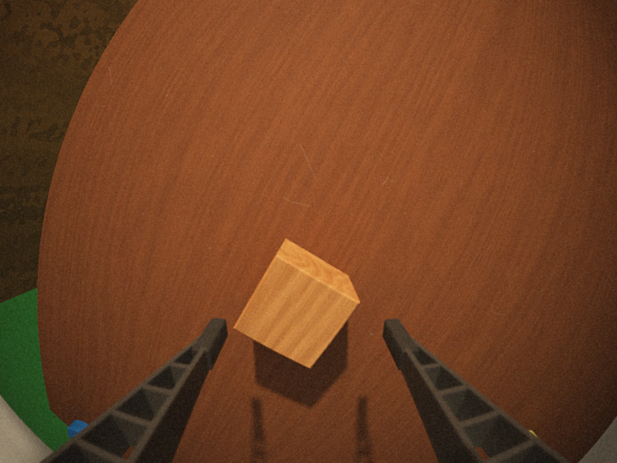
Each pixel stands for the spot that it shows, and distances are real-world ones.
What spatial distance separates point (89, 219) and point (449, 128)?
274 millimetres

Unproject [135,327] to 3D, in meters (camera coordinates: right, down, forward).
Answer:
(-0.138, 0.076, 0.173)

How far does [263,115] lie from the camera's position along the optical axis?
5.97 inches

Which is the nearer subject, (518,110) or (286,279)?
(286,279)

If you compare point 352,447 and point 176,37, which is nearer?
point 176,37

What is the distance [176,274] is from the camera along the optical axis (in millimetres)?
166

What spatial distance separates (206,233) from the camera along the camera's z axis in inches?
6.37

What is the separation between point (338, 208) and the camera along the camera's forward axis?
15.9 centimetres

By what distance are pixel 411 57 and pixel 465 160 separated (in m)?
0.079

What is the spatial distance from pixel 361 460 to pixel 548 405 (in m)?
0.254

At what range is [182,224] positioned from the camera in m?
0.161

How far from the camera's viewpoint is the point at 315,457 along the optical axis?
0.190m

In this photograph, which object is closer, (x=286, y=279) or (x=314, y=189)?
(x=286, y=279)

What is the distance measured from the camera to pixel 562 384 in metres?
0.184

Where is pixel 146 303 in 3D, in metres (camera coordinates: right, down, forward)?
(-0.121, 0.054, 0.170)

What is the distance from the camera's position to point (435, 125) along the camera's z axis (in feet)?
0.494

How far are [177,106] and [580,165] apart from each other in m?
0.342

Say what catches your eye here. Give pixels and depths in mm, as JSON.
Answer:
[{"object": "block", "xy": [298, 305], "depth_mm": 120}]
